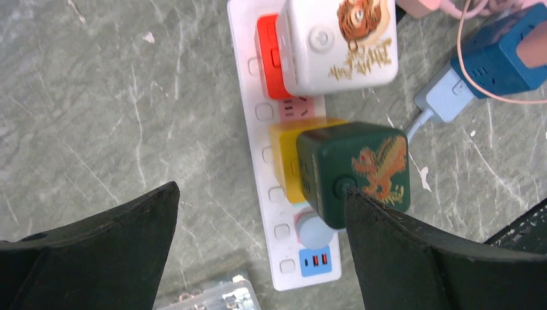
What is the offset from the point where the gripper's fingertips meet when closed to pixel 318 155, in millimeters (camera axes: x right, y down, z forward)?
(33, -18, 11)

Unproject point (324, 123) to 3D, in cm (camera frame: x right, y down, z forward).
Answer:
(4.1, -2.6, 22.1)

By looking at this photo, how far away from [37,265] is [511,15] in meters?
0.391

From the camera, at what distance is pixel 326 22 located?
0.464 ft

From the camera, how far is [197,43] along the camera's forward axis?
0.301 metres

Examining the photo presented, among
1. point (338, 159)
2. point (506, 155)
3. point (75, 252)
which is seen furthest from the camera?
point (506, 155)

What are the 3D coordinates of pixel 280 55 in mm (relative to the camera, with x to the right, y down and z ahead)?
(5, -70, 192)

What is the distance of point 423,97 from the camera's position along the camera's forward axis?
1.030ft

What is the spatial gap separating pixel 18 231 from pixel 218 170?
225mm

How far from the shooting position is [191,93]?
305 millimetres

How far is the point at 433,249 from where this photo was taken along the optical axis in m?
0.068

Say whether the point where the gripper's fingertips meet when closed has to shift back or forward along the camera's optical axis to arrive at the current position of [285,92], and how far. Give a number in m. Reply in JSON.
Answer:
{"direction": "forward", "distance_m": 0.055}

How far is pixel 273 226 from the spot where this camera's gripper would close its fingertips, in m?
0.153

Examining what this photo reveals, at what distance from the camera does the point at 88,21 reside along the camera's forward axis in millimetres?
287

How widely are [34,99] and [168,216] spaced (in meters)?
0.269

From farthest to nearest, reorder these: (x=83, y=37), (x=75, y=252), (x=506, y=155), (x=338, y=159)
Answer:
(x=506, y=155), (x=83, y=37), (x=338, y=159), (x=75, y=252)

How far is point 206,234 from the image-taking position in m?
0.322

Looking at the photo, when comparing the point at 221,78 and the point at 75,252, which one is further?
the point at 221,78

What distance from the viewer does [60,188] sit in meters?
0.300

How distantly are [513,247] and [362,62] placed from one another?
0.390m

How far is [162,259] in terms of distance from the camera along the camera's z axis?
0.417 feet

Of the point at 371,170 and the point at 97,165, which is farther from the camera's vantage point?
the point at 97,165

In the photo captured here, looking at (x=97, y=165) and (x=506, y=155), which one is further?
(x=506, y=155)

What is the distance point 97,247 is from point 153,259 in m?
0.041

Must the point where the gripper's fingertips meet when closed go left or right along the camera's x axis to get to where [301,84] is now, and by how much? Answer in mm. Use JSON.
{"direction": "right", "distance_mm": 22}

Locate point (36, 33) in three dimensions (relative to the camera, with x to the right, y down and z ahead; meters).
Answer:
(-0.242, -0.126, 0.283)

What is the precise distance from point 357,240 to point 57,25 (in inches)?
13.79
